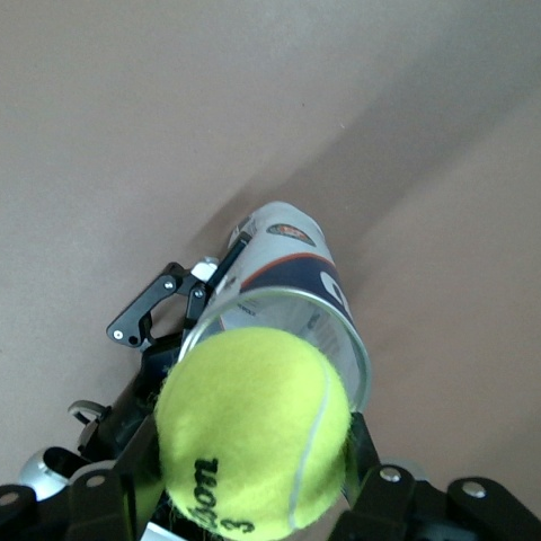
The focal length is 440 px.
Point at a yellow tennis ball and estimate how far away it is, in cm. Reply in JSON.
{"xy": [254, 411], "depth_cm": 12.5}
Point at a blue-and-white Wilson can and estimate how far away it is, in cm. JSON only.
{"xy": [282, 284], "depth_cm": 16.7}
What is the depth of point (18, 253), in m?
0.361
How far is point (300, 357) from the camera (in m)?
0.141
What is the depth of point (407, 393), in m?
0.434
